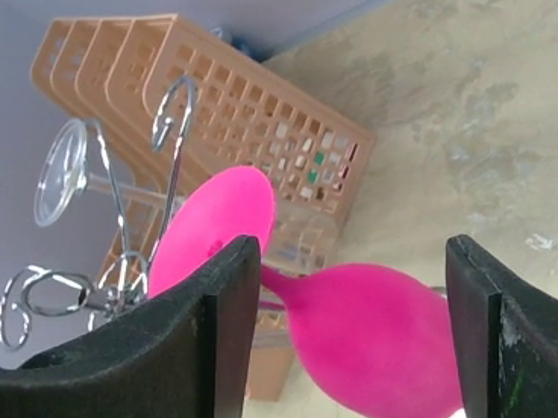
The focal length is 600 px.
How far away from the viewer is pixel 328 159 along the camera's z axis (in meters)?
0.643

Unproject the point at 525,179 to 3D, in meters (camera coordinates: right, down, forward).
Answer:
(0.226, -0.027, 0.524)

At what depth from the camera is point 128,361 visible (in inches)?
3.06

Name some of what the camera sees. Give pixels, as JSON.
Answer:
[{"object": "pink glass", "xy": [372, 344]}]

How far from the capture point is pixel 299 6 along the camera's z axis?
82.1 centimetres

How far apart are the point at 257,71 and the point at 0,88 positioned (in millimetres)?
476

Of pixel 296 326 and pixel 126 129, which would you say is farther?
pixel 126 129

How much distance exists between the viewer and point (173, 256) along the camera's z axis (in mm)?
274

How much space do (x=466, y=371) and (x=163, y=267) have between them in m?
0.179

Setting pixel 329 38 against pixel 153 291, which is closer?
pixel 153 291

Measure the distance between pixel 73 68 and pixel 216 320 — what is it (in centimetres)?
66.6

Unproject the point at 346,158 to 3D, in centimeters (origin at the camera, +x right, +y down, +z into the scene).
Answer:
(7.6, -5.7, 65.8)

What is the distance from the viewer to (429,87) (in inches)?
25.25

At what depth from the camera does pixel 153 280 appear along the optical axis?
0.903 feet

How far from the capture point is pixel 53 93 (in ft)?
2.520

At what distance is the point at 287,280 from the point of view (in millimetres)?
282

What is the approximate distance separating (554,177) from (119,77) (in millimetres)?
409

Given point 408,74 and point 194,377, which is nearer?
point 194,377
